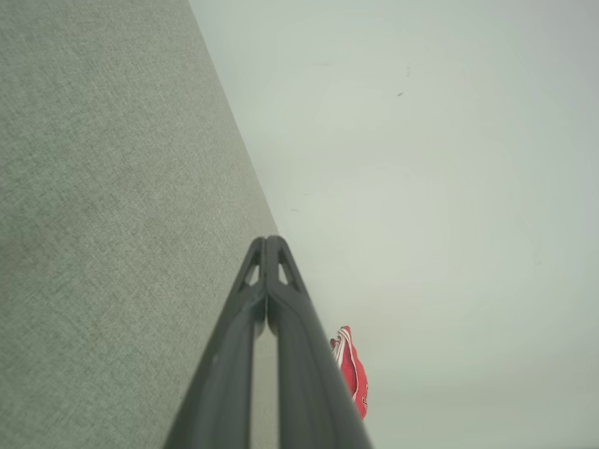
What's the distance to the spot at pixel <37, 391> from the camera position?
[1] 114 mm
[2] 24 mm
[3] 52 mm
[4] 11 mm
[1]
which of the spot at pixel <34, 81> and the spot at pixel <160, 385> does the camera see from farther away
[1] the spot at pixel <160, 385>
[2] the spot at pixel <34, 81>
[1]
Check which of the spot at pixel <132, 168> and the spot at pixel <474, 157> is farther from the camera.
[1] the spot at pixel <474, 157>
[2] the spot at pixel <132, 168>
[1]
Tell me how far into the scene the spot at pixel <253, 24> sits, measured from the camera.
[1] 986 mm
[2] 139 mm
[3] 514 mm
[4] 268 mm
[3]
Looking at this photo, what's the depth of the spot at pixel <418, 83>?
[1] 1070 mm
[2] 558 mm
[2]
